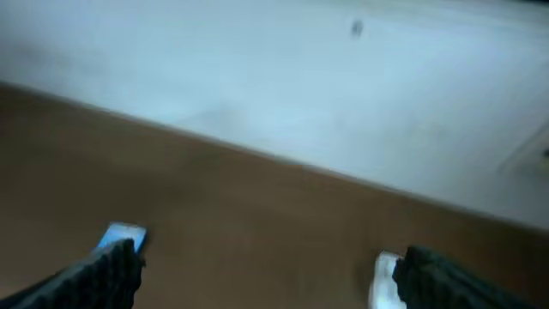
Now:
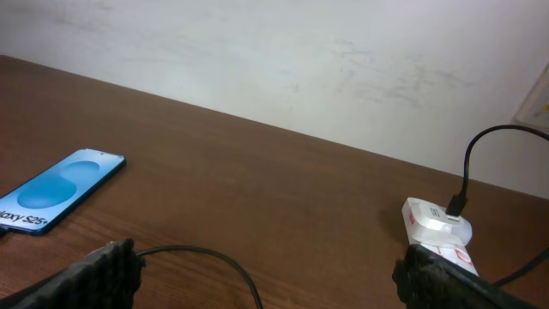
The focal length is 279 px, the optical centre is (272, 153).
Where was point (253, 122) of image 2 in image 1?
[253, 151]
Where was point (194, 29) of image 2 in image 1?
[185, 73]
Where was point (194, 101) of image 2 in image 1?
[196, 131]
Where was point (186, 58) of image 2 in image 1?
[182, 97]
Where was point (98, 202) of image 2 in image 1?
hidden
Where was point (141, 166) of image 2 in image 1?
[156, 237]
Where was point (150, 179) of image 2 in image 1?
[165, 254]
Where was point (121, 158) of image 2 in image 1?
[139, 235]
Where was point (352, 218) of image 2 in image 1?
[329, 280]
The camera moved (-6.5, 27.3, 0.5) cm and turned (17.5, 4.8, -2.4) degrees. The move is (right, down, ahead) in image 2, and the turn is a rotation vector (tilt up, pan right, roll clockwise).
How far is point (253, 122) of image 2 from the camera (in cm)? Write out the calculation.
Same point in image 1: (253, 151)
Lens distortion: small
Corrected for the turn = (253, 151) rotated by (-17.5, -4.8, 2.4) degrees = (226, 238)
Shift in y = 238 - 122 = 116 px
Pixels from centre = 238 - 153 = 85 px
Depth = (focal length · move down - pixels from centre · move ahead) / shift = (279 · 27.3 - 85 · 0.5) / 116 = (7616.7 - 42.5) / 116 = 7574.2 / 116 = 65.3 cm
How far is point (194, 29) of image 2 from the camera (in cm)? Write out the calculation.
Same point in image 1: (185, 73)
Lens distortion: small
Corrected for the turn = (185, 73) rotated by (-17.5, -4.8, 2.4) degrees = (164, 155)
Shift in y = 155 - 29 = 126 px
Pixels from centre = 155 - 153 = 2 px
Depth = (focal length · move down - pixels from centre · move ahead) / shift = (279 · 27.3 - 2 · 0.5) / 126 = (7616.7 - 1) / 126 = 7615.7 / 126 = 60.4 cm
